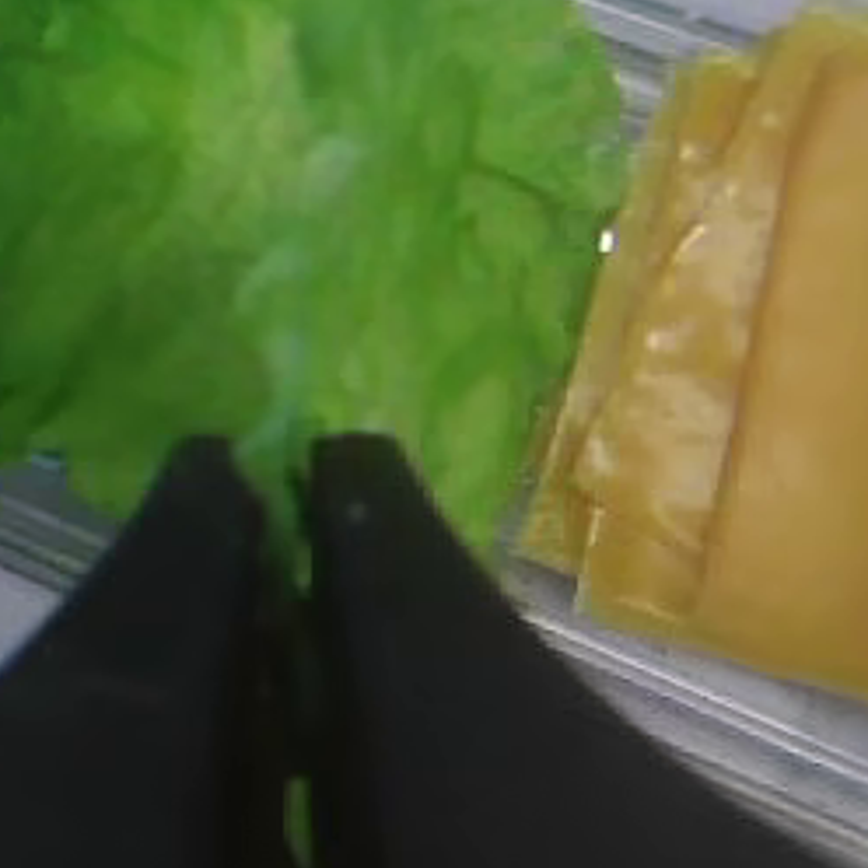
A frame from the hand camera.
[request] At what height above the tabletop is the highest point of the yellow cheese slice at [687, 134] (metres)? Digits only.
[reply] 0.039
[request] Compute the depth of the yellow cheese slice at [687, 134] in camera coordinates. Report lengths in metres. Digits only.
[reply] 0.267
